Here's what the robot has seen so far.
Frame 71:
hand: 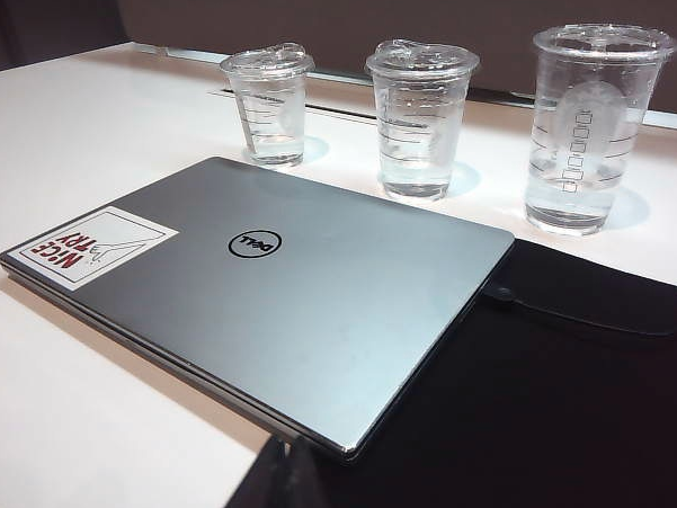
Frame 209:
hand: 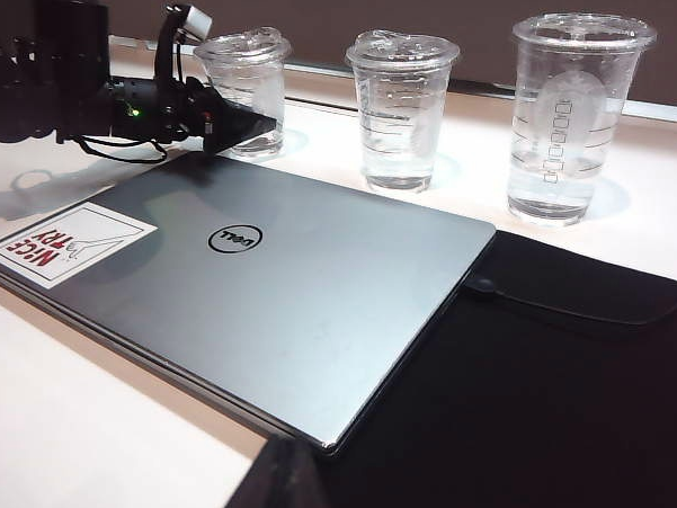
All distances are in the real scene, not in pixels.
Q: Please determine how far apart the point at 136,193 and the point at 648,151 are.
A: 51.0 cm
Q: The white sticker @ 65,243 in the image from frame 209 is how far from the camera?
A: 38.0 cm
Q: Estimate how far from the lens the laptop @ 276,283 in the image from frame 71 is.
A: 33.8 cm
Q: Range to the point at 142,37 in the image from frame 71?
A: 104.7 cm
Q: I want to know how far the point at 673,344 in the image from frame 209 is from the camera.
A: 29.3 cm
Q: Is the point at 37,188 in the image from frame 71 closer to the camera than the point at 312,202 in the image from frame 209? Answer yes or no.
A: no
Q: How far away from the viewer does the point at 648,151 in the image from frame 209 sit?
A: 53.9 cm
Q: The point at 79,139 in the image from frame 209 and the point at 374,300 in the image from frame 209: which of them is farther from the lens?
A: the point at 79,139 in the image from frame 209
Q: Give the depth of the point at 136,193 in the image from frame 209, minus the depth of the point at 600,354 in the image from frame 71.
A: 15.2 cm
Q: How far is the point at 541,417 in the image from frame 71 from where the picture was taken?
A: 25.8 cm
